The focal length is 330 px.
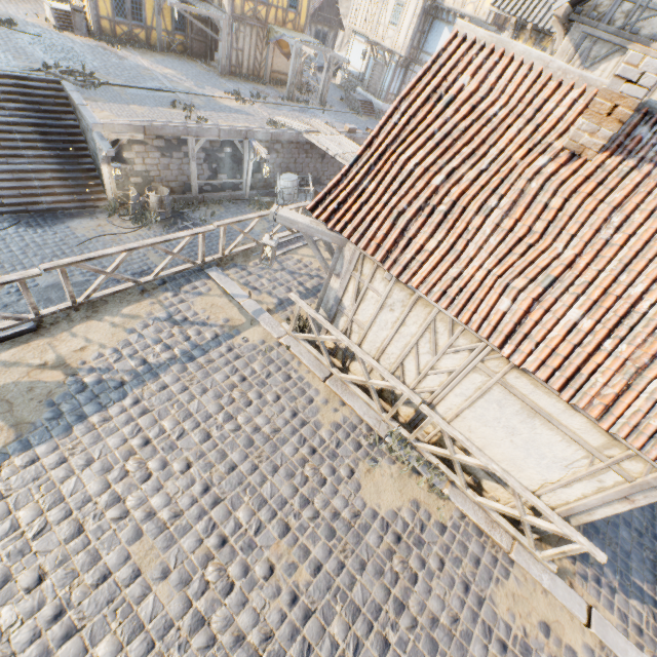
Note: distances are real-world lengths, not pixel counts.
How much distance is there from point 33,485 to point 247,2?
2620cm

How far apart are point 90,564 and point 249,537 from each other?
2014 millimetres

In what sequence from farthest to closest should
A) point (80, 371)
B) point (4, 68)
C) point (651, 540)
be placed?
point (4, 68), point (651, 540), point (80, 371)

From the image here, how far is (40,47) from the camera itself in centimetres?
1555

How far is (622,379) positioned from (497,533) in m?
3.55

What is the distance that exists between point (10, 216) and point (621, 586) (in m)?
20.5

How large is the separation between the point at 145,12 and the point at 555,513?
2955cm

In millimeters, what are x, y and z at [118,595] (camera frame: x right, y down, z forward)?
(-2634, 3355, 4121)

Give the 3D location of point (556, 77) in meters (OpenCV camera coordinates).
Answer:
(3.73, -4.10, 5.37)

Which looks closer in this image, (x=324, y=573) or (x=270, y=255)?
(x=324, y=573)

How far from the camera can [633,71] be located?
4359mm

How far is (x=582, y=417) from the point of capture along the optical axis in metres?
4.64

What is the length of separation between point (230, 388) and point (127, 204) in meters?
12.6

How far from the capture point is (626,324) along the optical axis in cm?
451

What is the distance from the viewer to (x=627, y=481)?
15.2 ft

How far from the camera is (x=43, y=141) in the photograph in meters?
13.2

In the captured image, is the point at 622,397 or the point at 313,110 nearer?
the point at 622,397

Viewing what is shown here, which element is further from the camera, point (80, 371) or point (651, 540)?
point (651, 540)

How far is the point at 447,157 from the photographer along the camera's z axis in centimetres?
553

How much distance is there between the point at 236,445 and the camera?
5.78m

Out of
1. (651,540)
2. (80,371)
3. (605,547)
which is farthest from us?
(651,540)

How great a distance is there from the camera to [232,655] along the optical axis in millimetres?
4059

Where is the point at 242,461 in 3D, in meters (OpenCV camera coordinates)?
(-1.47, 2.28, 5.62)
